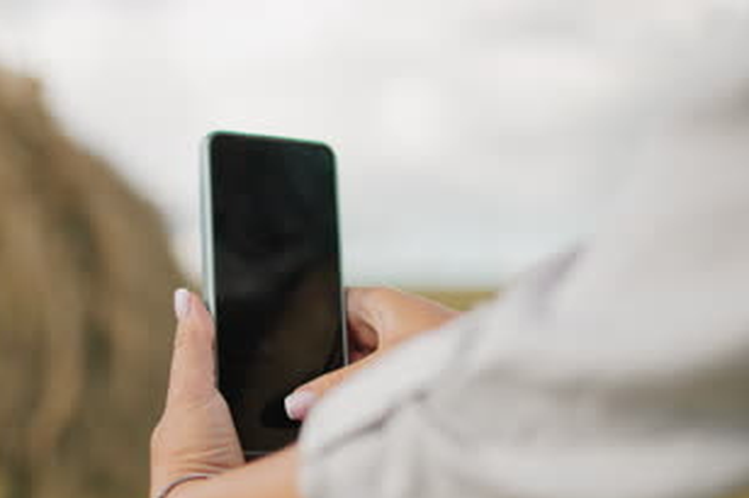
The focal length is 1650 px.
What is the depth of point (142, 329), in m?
3.166
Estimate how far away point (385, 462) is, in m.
0.604
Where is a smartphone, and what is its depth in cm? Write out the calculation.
Location: (271, 275)
Edges: (268, 137), (273, 450)
Span in pixels = √((273 − 268)² + (450 − 137)²) = 313 px
Real span ≈ 14.6 cm
Depth = focal length × real span ÷ span in pixels = 1650 × 14.6 ÷ 313 = 77.0 cm
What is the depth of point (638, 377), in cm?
55.7
